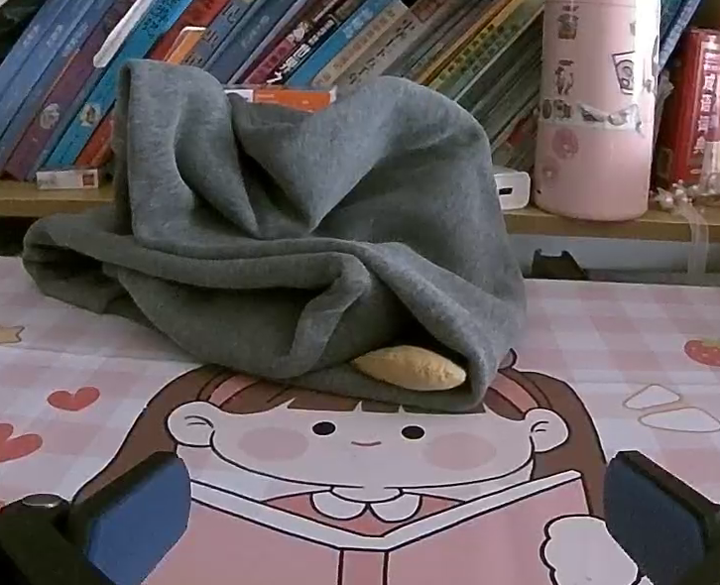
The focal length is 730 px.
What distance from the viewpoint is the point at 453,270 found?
39.0 centimetres

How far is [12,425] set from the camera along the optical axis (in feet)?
0.972

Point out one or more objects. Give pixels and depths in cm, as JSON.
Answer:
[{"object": "pink cup", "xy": [597, 102], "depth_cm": 46.7}]

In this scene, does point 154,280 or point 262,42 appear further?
point 262,42

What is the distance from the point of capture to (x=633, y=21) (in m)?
0.450

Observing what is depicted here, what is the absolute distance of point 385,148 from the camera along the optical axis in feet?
1.344

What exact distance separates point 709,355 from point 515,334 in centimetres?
11.5

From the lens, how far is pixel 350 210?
408 mm

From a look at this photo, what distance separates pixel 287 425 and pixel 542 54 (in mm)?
333

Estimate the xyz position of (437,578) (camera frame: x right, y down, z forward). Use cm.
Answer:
(2.4, 8.9, 21.9)

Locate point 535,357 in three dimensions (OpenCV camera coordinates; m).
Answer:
(0.091, 0.034, 0.377)

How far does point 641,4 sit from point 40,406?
1.430 feet

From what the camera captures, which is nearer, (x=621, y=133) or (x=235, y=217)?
(x=235, y=217)

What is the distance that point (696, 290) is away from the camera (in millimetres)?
481

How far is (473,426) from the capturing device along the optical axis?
1.017 ft

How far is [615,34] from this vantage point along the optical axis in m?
0.451

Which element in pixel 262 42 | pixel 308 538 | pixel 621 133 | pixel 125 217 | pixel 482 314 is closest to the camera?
pixel 308 538

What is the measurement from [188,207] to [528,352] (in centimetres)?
19.5
